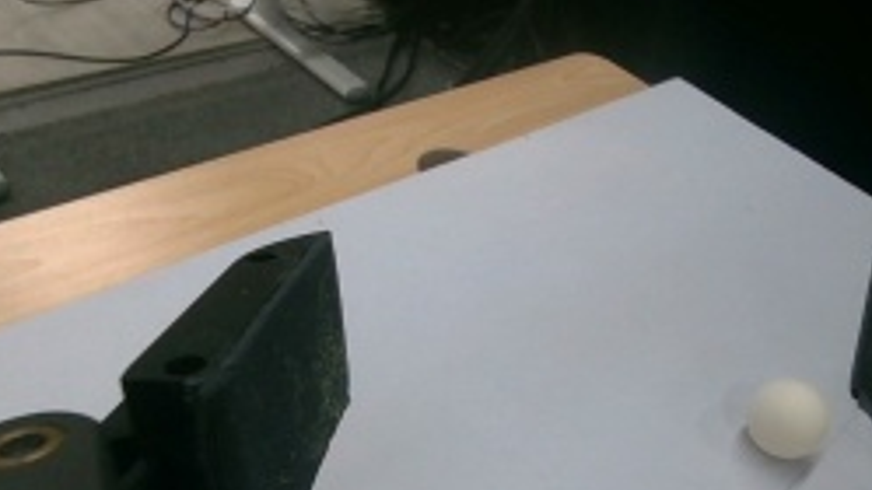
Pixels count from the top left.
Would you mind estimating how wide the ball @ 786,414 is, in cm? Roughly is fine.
4 centimetres
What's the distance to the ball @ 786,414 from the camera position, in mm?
384 millimetres
